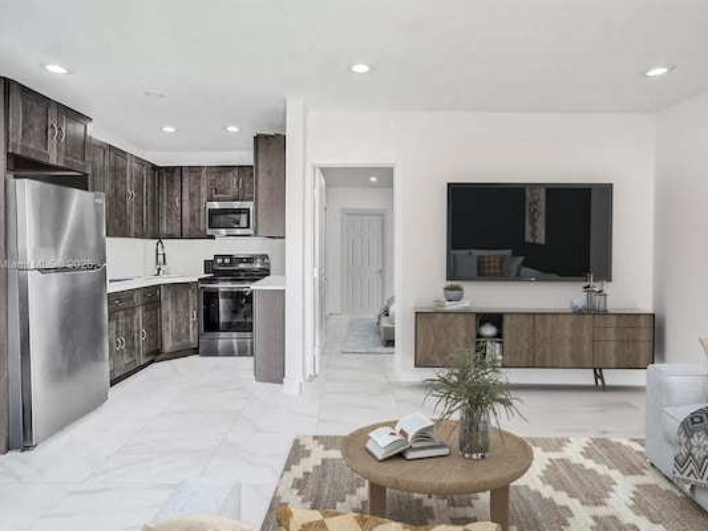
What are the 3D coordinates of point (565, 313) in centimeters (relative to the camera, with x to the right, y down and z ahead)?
(178, 41, 451)

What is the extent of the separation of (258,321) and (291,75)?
86.9 inches

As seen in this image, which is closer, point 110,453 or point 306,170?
point 110,453

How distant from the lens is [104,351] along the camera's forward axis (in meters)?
4.08

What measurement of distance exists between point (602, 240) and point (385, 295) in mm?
5115

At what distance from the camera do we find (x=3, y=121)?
3240 mm

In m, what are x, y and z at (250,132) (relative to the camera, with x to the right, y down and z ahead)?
(-1.06, -1.36, 5.42)

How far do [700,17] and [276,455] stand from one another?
3394mm

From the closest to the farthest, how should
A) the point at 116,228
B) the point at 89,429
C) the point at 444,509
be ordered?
the point at 444,509 → the point at 89,429 → the point at 116,228

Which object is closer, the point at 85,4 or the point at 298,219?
the point at 85,4

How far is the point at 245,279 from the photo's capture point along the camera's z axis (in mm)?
5994

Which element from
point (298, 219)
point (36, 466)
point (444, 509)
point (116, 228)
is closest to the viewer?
point (444, 509)

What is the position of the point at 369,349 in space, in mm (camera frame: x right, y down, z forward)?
(191, 1019, 6436)

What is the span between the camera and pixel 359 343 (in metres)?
6.84

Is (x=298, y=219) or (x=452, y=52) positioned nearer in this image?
(x=452, y=52)

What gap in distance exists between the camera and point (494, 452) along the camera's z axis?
225 centimetres

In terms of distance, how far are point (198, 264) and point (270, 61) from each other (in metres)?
3.72

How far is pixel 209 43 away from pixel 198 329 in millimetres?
3587

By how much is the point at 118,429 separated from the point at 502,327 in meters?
3.10

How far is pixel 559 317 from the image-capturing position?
4.51 meters

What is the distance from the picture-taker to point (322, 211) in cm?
602

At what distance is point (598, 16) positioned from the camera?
9.28 ft

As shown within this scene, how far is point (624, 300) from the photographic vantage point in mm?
4880
